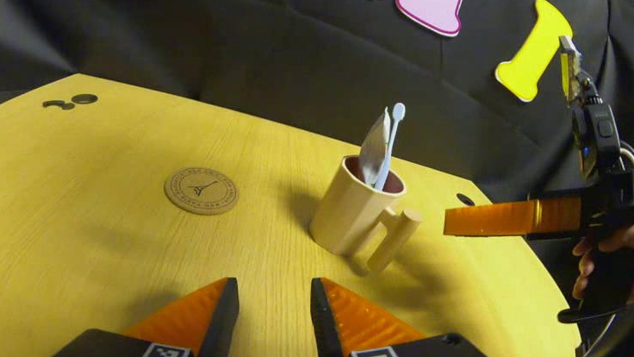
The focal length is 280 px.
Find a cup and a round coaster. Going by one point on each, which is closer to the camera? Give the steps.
Cup: pixel (352, 209), depth ≈ 27.0 cm
Round coaster: pixel (200, 191), depth ≈ 31.7 cm
Comparison: 27.0 < 31.7
Closer to the camera: cup
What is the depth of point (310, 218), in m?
0.336
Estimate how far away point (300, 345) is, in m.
0.174
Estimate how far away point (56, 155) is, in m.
0.271
